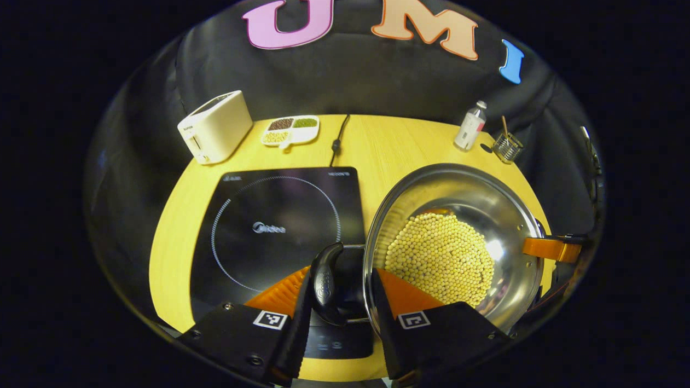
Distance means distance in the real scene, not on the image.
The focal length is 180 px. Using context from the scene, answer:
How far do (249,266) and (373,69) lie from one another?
0.582m

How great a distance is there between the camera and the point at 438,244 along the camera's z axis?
0.192m

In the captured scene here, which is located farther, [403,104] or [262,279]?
[403,104]

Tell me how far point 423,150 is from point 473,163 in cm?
16.3

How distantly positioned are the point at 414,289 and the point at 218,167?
0.479 m

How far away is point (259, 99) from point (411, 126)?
1.663ft

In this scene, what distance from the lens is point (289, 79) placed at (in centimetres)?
40.0

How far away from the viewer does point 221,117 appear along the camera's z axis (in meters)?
0.304

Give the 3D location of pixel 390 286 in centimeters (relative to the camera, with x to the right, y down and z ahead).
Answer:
(3.2, 7.3, 10.4)

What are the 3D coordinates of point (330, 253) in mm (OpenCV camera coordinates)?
(-12, 57, 138)

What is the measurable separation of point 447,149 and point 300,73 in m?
0.499

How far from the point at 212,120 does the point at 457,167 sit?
0.472 m

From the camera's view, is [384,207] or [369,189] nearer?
[384,207]

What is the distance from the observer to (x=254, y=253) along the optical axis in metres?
0.199

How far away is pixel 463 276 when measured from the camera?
16.1 cm

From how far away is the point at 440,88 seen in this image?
0.405m

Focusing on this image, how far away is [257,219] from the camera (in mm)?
233

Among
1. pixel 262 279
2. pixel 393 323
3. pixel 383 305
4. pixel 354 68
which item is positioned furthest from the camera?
pixel 354 68

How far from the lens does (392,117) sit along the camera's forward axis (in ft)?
1.734

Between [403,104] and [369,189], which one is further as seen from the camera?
[403,104]

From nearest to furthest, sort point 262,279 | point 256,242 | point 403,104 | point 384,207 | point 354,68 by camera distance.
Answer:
point 384,207 → point 262,279 → point 256,242 → point 354,68 → point 403,104

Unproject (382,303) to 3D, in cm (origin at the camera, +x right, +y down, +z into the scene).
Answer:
(2.3, 7.5, 8.5)

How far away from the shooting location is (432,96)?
436 millimetres
